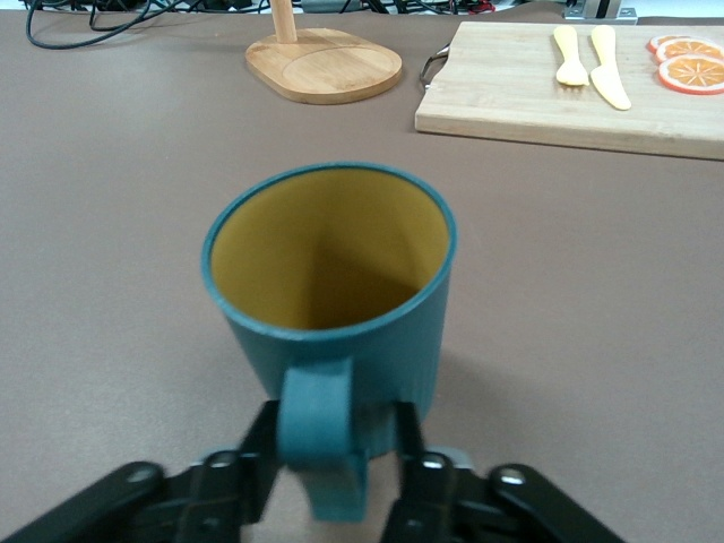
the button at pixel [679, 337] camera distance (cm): Button not found
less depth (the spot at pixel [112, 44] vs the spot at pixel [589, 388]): spot at pixel [589, 388]
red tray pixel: No red tray visible
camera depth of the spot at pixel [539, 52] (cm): 44
